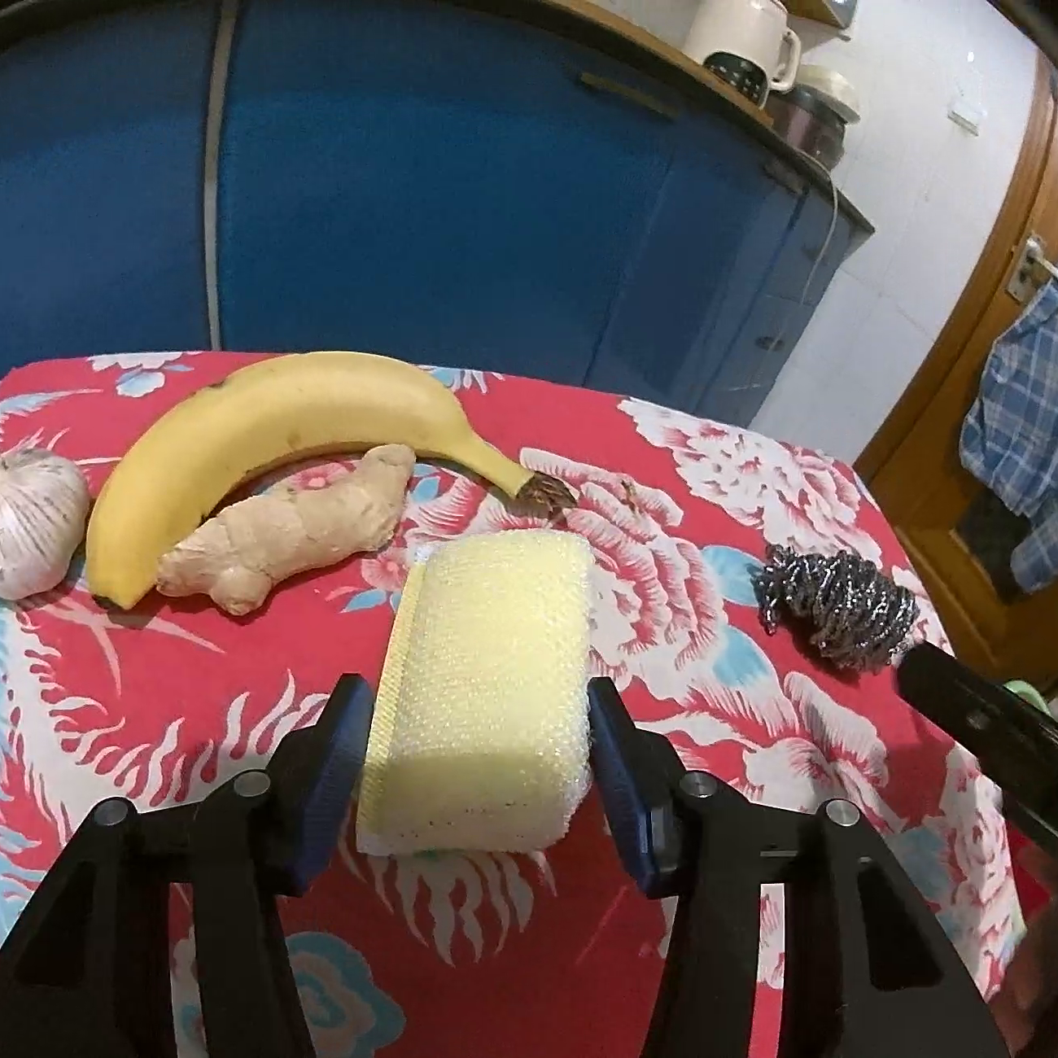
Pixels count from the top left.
Q: 5 inches wide hole, the pale yellow sponge at (476, 754) pass or not
Write 1 for yes and 0 for no.
A: 1
Q: Depth comparison between the pale yellow sponge at (476, 754) and the ginger root at (286, 531): which is farther?
A: The ginger root
Q: How far away from the viewer does the banana at (281, 409) sit?
A: 6.0 inches
